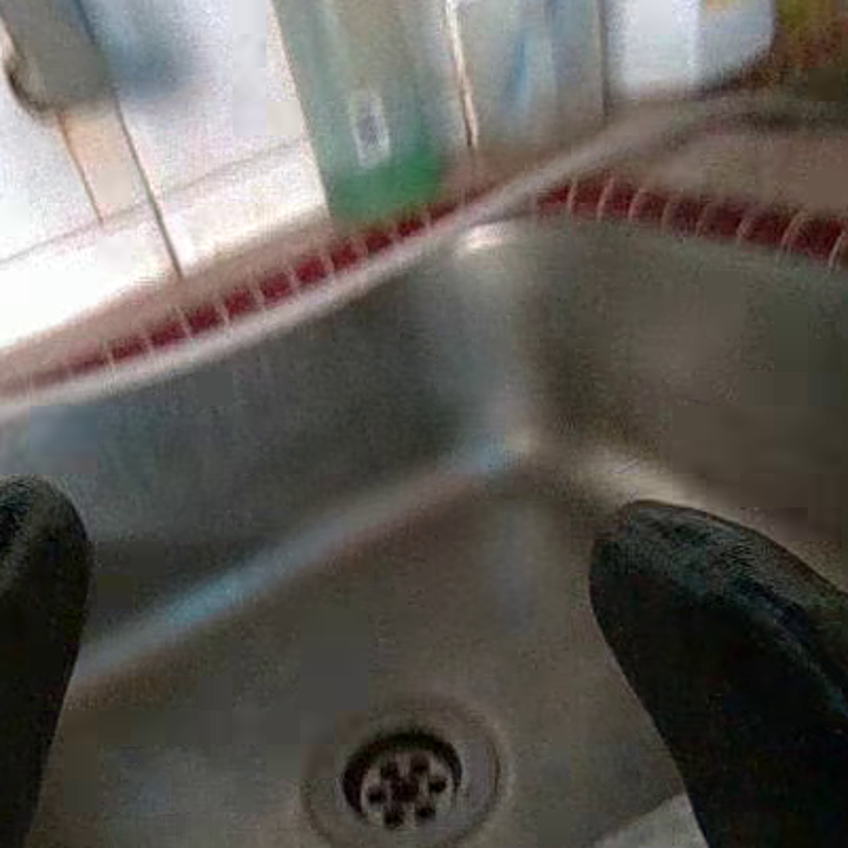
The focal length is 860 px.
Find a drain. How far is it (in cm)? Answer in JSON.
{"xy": [400, 787], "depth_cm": 35.3}
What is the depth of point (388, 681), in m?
0.389
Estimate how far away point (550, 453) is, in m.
0.446
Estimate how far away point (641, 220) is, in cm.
35.5
